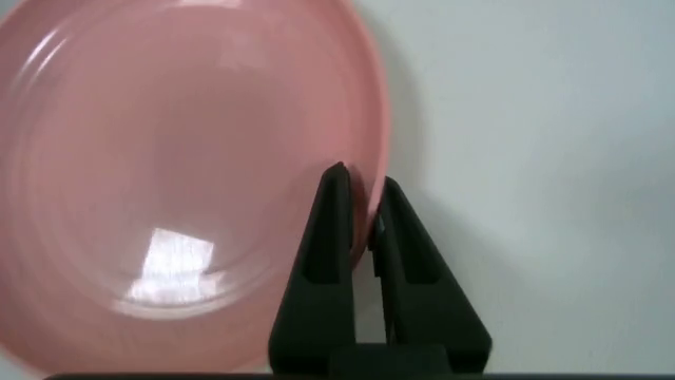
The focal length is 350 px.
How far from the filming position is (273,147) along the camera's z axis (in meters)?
0.16

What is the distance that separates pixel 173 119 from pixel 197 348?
105 mm

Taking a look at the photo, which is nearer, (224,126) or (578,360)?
(578,360)

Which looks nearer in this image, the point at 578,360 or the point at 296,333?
the point at 296,333

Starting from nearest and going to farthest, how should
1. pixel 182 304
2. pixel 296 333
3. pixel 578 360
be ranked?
pixel 296 333, pixel 578 360, pixel 182 304

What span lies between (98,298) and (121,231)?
0.102ft

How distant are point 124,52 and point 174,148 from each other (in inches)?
2.31

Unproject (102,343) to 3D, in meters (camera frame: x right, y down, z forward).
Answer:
(-0.101, 0.066, 0.150)

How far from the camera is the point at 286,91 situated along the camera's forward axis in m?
0.16

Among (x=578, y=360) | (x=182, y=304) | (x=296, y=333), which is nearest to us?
(x=296, y=333)

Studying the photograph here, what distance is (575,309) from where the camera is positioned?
126mm

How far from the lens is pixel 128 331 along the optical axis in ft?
0.50

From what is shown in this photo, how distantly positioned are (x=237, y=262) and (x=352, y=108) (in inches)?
3.29

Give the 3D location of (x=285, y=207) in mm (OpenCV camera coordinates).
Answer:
(-21, 7, 151)

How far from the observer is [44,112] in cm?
17.3

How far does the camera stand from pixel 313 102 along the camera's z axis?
6.00 inches

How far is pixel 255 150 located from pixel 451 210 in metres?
0.09

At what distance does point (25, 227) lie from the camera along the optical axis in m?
0.16

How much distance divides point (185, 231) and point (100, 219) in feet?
0.15

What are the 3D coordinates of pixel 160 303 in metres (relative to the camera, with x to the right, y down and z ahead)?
(-0.077, 0.049, 0.153)

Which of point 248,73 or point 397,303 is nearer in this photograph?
point 397,303

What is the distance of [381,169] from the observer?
119 millimetres

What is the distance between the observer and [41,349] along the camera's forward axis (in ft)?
0.47
